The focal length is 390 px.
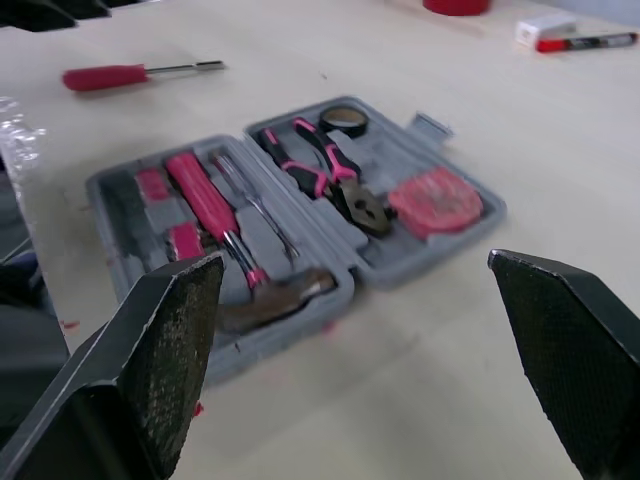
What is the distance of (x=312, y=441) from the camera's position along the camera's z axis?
17.9 centimetres

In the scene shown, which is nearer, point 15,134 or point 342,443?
point 342,443

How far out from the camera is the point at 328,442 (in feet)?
0.59

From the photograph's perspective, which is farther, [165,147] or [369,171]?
[165,147]

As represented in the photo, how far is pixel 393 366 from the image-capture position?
0.20 meters

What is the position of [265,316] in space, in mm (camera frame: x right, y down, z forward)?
(-30, 39, 210)

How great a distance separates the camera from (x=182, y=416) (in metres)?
0.07

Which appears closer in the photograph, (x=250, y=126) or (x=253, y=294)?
(x=253, y=294)

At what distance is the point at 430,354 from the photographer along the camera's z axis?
0.21 meters

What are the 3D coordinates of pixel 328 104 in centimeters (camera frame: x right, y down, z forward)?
(0.7, -12.8, 35.7)

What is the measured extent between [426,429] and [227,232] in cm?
16.4

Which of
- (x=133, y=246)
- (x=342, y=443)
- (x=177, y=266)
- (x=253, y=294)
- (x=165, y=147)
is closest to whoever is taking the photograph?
(x=177, y=266)

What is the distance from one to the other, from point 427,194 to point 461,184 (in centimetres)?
2.8

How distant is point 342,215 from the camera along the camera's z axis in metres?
0.27

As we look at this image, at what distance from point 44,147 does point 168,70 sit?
174mm

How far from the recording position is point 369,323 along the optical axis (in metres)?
0.22

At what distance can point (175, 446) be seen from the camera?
0.228 feet

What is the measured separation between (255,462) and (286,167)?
201 mm

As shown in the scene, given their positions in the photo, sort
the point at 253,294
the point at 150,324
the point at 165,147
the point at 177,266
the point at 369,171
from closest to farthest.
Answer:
the point at 150,324 < the point at 177,266 < the point at 253,294 < the point at 369,171 < the point at 165,147

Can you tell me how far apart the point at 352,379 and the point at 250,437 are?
56 millimetres

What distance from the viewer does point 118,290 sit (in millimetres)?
220

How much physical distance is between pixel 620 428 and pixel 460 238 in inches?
7.68

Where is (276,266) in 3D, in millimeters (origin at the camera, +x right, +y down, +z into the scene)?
(-27, 14, 238)
